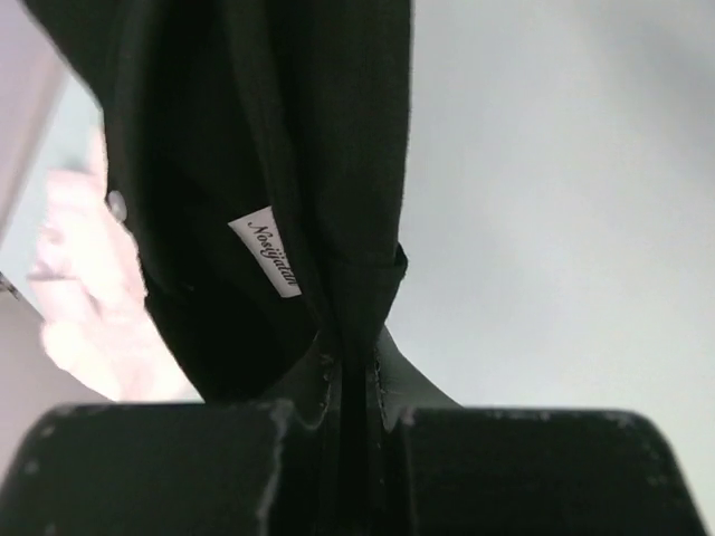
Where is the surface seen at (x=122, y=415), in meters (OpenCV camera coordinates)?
(-0.019, 0.012, 0.034)

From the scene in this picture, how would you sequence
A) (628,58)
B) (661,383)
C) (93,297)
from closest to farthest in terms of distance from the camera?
(628,58) < (661,383) < (93,297)

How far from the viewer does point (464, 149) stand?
1.018 feet

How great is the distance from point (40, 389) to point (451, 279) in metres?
0.529

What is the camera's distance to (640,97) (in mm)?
268

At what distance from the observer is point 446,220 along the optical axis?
1.079 feet

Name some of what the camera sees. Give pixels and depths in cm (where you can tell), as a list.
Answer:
- small white label [274, 255]
- black shirt [213, 146]
- white shirt [73, 290]: 44.1 cm
- pale table [559, 223]: 30.3 cm

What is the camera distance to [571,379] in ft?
1.086

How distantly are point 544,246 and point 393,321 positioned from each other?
0.133 metres

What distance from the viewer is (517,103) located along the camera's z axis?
0.291 m

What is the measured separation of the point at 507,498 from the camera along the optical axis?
0.099ft

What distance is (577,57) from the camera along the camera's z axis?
274 mm

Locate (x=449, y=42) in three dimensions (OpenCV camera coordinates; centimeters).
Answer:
(6.0, -15.0, 29.5)

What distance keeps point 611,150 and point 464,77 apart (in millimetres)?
107

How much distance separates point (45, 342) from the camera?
484 mm

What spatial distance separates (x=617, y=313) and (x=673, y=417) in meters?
0.090

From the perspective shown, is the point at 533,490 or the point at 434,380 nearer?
the point at 533,490

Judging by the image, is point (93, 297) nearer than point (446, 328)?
No
